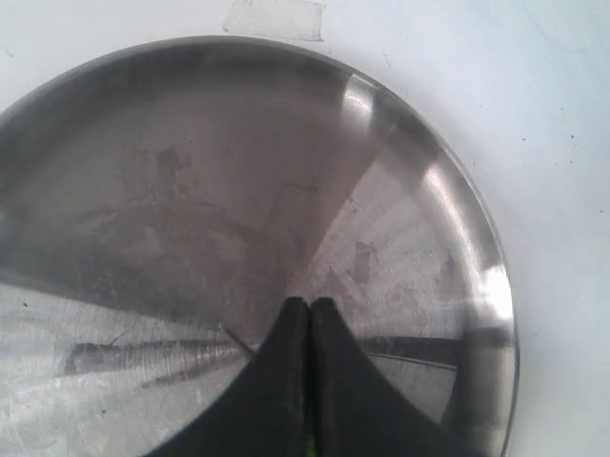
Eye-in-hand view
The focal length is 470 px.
Operator: Please tell me whether the surface at (437, 175) or the surface at (204, 245) is farther from the camera.
Robot: the surface at (437, 175)
Operator: Could you estimate how far the surface at (549, 317) is from the camera? Answer in centimeters.
Robot: 26 cm
Operator: Checking: how far is the surface at (111, 412) from my camera right now? Answer in centimeters.
Robot: 17 cm
Operator: How far back from the lens is the surface at (495, 364)? Answer in centimeters.
Robot: 24 cm
Operator: distance camera the surface at (609, 273)
Answer in centimeters.
Robot: 28 cm
